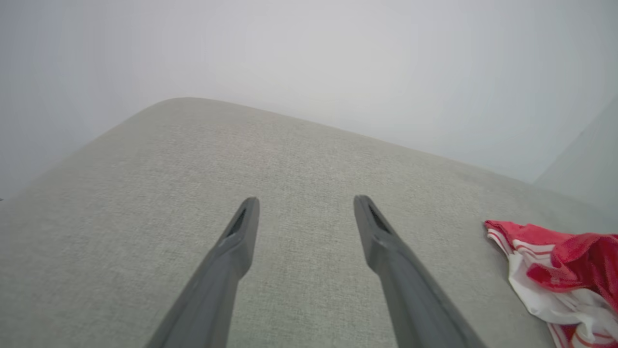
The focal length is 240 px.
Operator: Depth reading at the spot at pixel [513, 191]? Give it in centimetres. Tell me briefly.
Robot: Roughly 42.9 centimetres from the viewpoint.
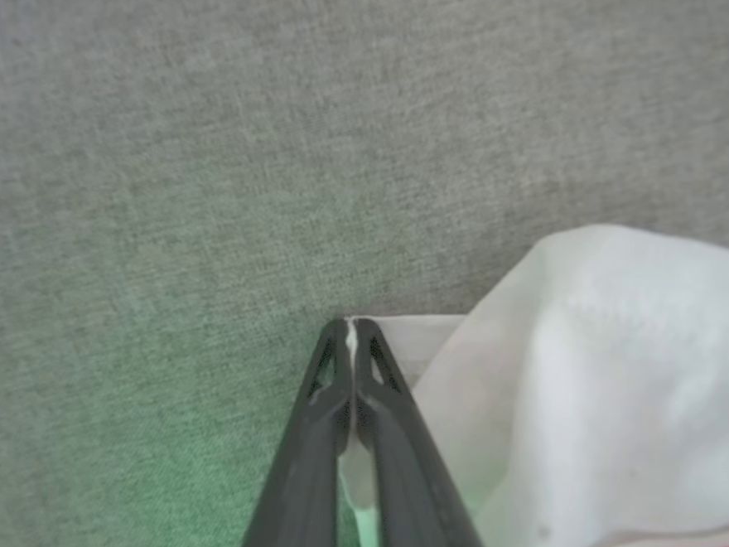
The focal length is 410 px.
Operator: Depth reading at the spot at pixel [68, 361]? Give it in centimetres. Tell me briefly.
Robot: Roughly 8.5 centimetres from the viewpoint.
